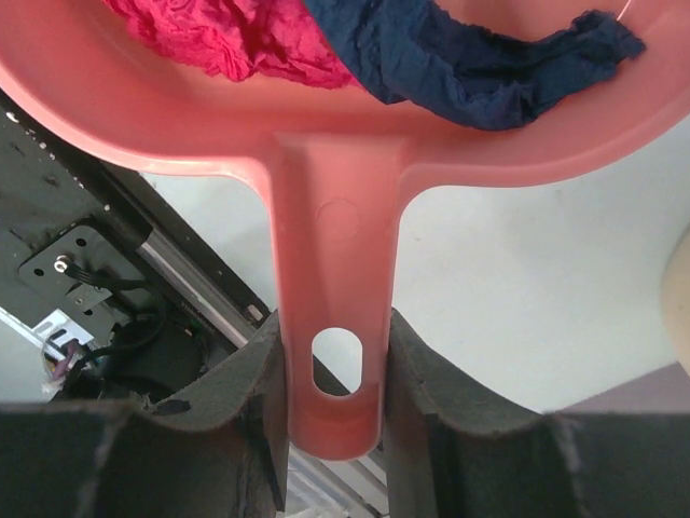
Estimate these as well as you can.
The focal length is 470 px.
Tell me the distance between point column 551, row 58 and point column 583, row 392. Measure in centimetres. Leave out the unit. 38.0
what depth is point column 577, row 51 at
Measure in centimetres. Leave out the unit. 9.5
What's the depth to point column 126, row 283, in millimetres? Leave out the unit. 313
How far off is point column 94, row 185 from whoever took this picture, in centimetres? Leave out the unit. 27.9
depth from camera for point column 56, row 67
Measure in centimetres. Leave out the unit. 9.2
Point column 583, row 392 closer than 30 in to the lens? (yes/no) Yes.
